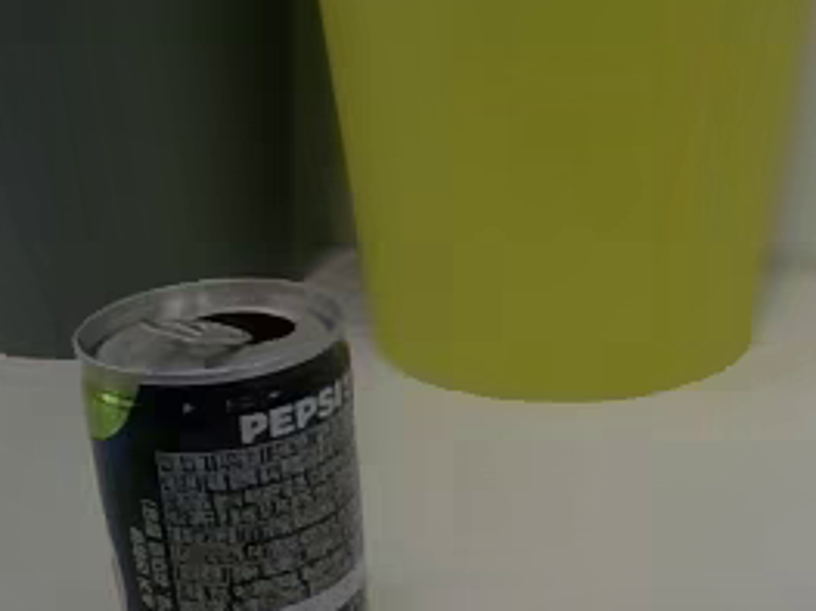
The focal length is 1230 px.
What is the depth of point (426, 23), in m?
0.390
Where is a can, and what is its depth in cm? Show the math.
Location: (234, 544)
Edges: (118, 567), (360, 528)
Size in pixels = √((360 − 118)² + (567 − 528)²) = 245 px
Real size ≈ 4.8 cm
Depth = focal length × real size ÷ size in pixels = 1230 × 4.8 ÷ 245 = 24.1 cm
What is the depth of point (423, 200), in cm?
42.6
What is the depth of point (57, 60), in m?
0.450
